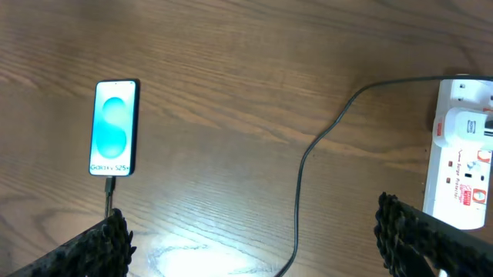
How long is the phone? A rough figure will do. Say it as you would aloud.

one hundred fifty-eight millimetres

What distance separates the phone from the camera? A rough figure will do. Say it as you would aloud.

four hundred eight millimetres

